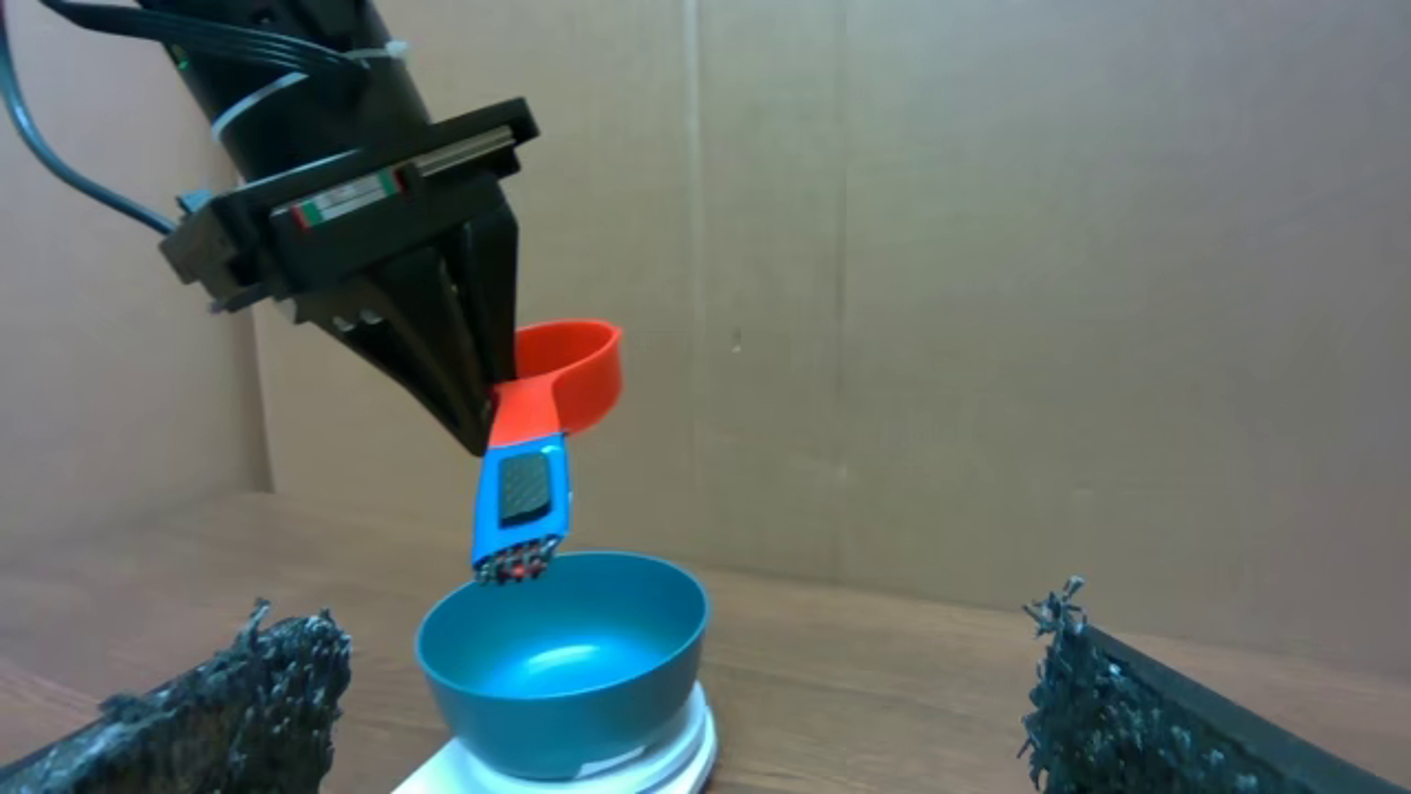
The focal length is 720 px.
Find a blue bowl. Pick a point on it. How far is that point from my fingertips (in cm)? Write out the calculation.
Where the fingertips would meet: pixel (697, 657), depth ≈ 9.5 cm
Blue bowl: pixel (561, 653), depth ≈ 47.8 cm
Forward = object depth − fingertip depth = 47.8 − 9.5 = 38.3 cm
Right of the fingertips ≈ -9.2 cm
Down from the fingertips ≈ 13.9 cm
Distance = √(forward² + right² + down²) = √(38.3² + (-9.2)² + 13.9²) = 41.8 cm
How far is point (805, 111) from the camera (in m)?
0.599
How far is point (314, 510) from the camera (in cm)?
94.3
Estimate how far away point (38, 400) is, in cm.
78.3
